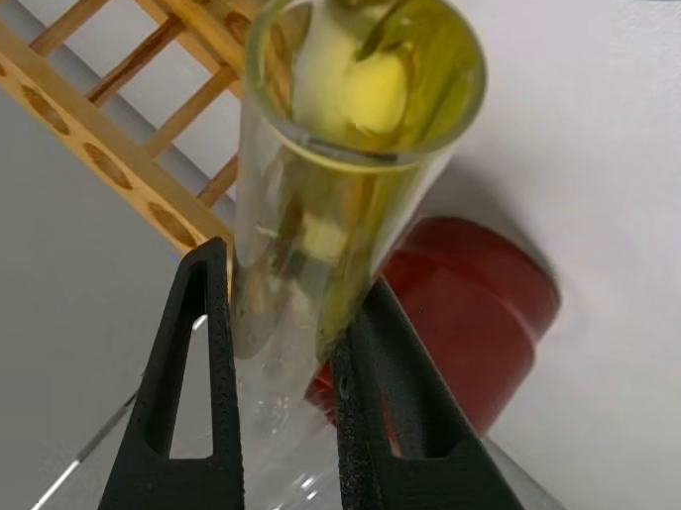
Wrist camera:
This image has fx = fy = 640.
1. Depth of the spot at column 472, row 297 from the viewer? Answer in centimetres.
25.4 centimetres.
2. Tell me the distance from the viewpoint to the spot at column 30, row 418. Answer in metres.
0.369 metres.
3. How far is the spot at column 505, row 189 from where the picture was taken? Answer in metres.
0.245 metres.
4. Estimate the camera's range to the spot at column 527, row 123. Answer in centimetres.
21.2 centimetres.
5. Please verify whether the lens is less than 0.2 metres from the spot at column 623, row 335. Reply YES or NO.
NO.
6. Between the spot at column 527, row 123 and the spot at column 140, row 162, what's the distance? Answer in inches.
4.8 inches.
